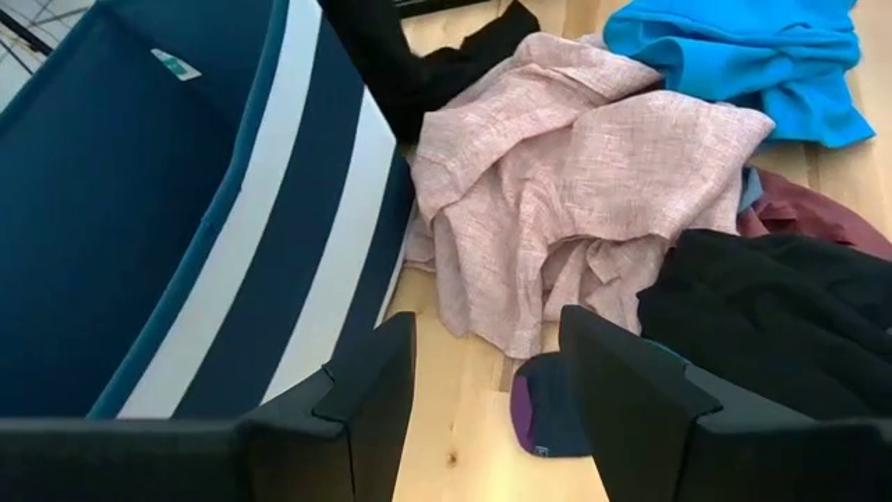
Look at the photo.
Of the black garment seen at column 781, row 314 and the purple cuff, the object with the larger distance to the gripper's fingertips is the purple cuff.
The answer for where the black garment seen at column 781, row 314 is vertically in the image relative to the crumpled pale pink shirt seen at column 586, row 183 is down.
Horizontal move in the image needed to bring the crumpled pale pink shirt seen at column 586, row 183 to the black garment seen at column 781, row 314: right.
